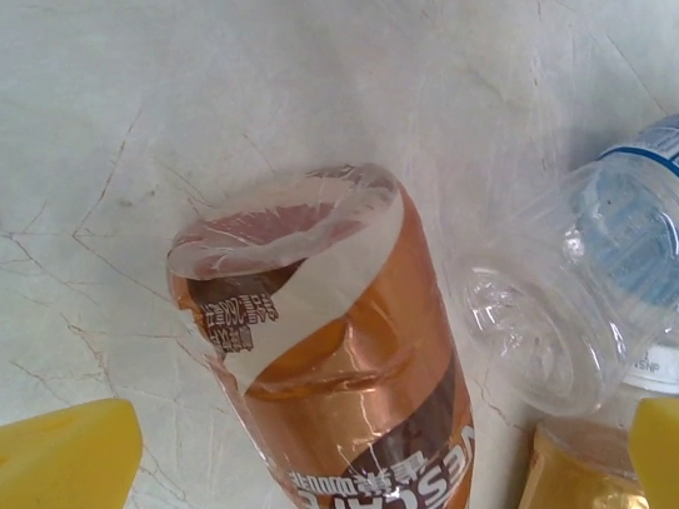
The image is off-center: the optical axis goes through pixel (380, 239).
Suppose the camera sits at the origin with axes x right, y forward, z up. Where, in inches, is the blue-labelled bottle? [2.5, 6.1, -0.5]
